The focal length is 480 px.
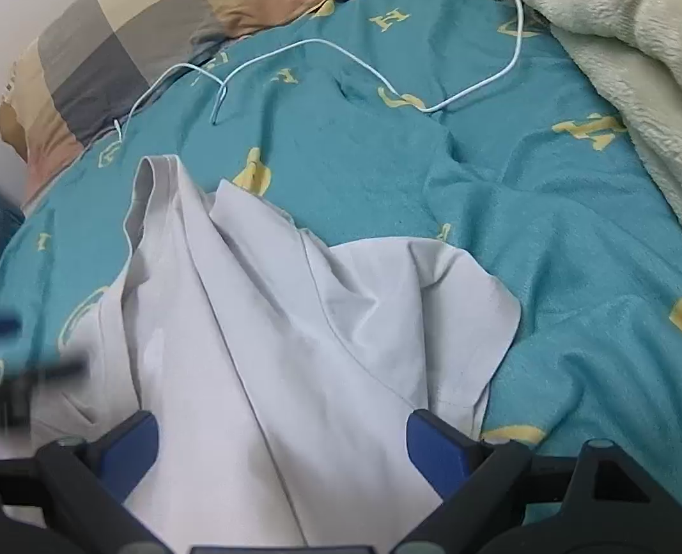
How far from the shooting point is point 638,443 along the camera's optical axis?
0.529ft

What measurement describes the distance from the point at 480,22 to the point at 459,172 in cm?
24.3

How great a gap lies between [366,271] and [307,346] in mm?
50

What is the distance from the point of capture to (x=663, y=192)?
22.6 centimetres

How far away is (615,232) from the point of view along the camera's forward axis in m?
0.23

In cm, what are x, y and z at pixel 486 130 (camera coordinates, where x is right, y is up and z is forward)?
(11.2, 11.1, 33.8)

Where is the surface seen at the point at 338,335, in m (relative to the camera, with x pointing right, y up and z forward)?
(-0.001, -0.027, 0.224)

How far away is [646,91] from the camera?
0.20 meters

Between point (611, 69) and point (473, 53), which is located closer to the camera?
point (611, 69)

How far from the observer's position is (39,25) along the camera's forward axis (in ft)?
2.77

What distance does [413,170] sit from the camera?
13.56 inches

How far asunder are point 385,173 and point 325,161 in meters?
0.06

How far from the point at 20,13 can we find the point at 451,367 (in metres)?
1.20

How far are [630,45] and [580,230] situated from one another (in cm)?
11.2

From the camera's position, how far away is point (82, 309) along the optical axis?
418 millimetres

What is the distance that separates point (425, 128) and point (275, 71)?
0.932ft

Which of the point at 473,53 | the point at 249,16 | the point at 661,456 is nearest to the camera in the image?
the point at 661,456

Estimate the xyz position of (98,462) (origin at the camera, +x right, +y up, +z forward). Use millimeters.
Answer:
(-50, -39, 84)

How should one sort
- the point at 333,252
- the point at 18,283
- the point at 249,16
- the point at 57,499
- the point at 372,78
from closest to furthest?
the point at 57,499, the point at 333,252, the point at 372,78, the point at 18,283, the point at 249,16

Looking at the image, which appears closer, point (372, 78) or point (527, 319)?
point (527, 319)

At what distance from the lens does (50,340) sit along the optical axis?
416 mm

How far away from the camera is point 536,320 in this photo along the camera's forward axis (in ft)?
0.73

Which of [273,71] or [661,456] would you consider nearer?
[661,456]
